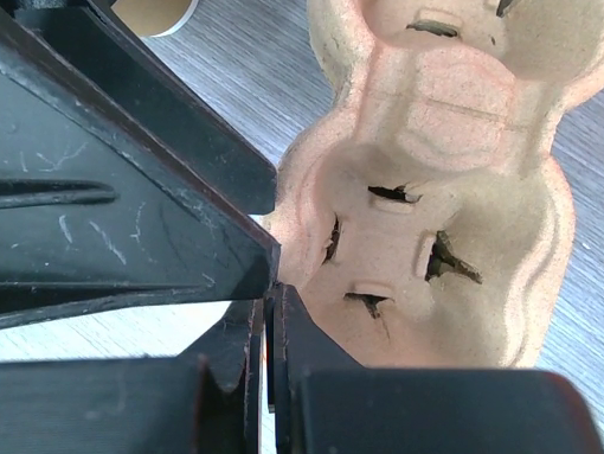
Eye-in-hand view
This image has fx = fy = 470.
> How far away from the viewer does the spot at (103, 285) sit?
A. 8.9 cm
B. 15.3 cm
A.
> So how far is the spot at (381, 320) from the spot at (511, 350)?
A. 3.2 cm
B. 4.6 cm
B.
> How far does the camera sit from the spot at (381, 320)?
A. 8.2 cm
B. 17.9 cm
B.
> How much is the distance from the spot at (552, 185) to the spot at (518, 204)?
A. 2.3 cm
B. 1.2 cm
B.
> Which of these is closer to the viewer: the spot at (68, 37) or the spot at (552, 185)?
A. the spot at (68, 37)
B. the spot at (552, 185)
A.
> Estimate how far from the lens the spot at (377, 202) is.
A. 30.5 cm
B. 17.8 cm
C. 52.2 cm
B.
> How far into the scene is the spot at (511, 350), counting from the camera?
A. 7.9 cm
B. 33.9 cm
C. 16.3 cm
C.
